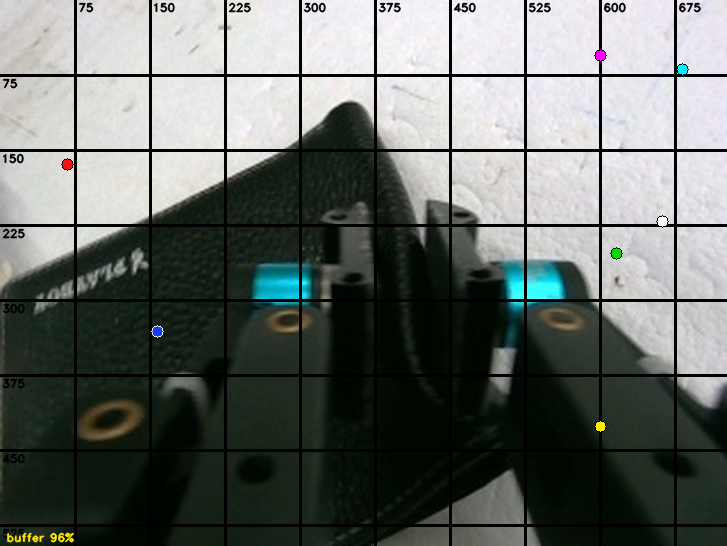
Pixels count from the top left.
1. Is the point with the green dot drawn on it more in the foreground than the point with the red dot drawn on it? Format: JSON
{"estimate": true}
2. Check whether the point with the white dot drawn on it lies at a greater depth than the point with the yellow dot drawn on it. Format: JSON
{"estimate": true}
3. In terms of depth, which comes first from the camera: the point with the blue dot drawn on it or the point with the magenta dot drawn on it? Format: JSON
{"estimate": "point with the blue dot drawn on it"}
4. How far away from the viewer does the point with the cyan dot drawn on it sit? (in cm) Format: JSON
{"estimate_cm": 12.5}
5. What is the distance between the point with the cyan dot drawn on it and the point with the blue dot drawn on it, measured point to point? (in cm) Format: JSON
{"estimate_cm": 14.2}
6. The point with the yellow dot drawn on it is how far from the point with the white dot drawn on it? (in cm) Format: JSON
{"estimate_cm": 7.3}
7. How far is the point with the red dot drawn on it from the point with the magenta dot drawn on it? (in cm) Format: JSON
{"estimate_cm": 17.2}
